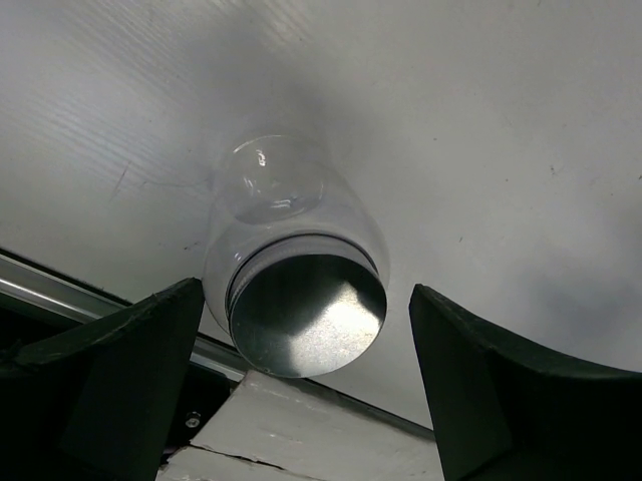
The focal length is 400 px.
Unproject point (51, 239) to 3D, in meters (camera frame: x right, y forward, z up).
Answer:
(-0.154, 0.223, 0.002)

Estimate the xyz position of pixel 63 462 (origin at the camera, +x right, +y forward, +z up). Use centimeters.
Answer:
(-4.9, 7.4, -4.1)

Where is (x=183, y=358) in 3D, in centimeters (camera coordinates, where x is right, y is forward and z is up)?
(-4.7, 13.4, -3.9)

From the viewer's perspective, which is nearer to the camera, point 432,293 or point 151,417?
point 151,417

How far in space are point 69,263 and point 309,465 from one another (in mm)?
276

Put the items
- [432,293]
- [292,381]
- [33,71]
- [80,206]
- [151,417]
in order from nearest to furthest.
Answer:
[151,417]
[432,293]
[33,71]
[80,206]
[292,381]

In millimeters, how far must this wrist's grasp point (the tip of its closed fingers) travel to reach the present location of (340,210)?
108

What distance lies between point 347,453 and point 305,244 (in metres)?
0.322

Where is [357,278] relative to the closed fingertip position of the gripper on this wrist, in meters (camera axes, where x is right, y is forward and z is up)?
(0.017, -0.029, 0.006)

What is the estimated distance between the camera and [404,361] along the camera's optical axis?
0.329 m

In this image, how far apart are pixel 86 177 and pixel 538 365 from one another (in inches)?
8.83

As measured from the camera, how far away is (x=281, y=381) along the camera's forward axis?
31.2cm

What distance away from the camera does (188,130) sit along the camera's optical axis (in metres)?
0.209

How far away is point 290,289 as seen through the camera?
0.385 ft

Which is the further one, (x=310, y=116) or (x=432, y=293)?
(x=310, y=116)

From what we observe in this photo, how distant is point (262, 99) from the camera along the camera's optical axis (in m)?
0.208

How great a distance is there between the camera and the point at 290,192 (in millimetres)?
237

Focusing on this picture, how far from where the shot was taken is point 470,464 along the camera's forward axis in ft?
0.296

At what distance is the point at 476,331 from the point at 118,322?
0.291 ft

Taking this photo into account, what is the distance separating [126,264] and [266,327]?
0.156m

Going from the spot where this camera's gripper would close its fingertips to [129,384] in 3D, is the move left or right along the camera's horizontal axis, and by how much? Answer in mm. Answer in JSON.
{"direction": "left", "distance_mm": 41}

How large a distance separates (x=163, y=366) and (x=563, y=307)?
335 mm

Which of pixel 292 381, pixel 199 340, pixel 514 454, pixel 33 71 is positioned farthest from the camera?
pixel 292 381

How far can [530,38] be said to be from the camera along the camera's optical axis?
219mm

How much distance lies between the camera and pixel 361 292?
12.3cm

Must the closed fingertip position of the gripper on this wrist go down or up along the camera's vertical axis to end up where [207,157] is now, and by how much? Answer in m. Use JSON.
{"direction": "up", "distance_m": 0.065}
